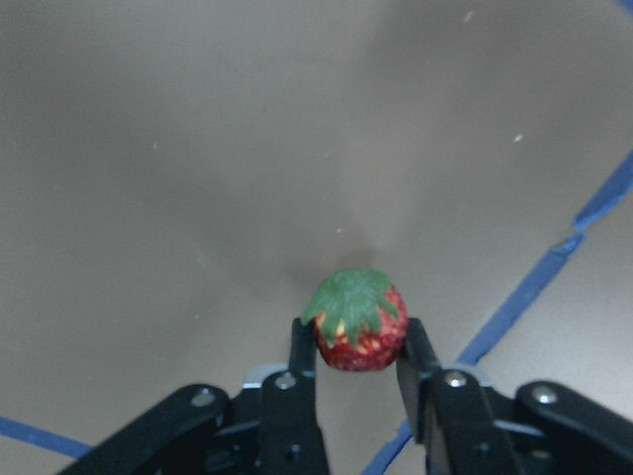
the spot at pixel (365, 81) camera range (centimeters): 14.8
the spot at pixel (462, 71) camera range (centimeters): 14.8
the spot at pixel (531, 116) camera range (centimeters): 15.5
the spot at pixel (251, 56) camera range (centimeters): 14.2
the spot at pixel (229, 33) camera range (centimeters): 13.9
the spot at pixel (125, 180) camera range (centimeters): 15.5
